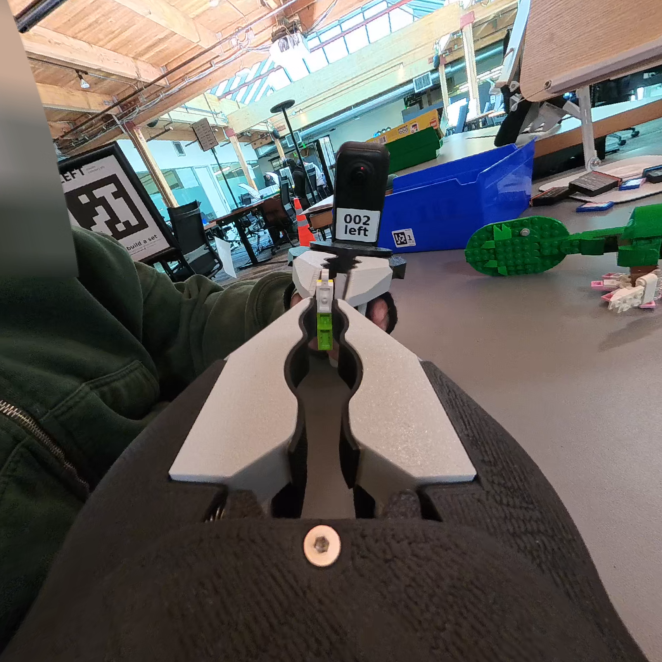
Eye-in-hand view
Question: is point <429, 389> nearer to camera compared to point <329, 321>
Return a boolean.
Answer: True

Question: What's farther from the viewpoint: point <584, 492> or point <586, 337>?
Answer: Point <586, 337>

Question: How far does the camera sit from point <639, 289>? A rough figure will do.
Answer: Approx. 0.22m

Question: Please report the distance between the lens and point <290, 258>. A rough figure will do.
Answer: Approx. 0.24m

Question: Depth reading at point <276, 515>? A rough figure will do.
Answer: Approx. 0.19m

